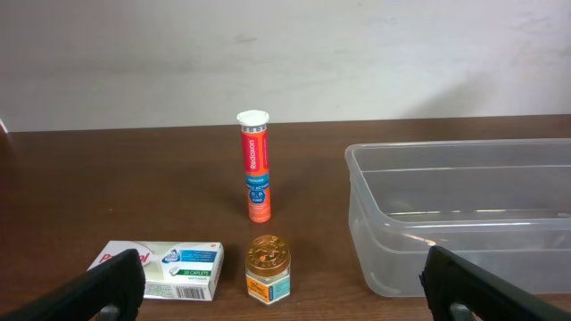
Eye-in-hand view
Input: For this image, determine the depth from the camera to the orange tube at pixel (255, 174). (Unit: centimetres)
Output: 32.0 centimeters.
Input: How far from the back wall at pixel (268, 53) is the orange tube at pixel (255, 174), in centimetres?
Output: 32.5 centimeters.
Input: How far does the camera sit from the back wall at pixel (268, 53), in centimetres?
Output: 55.8 centimeters.
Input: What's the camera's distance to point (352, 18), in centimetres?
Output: 53.3 centimeters.
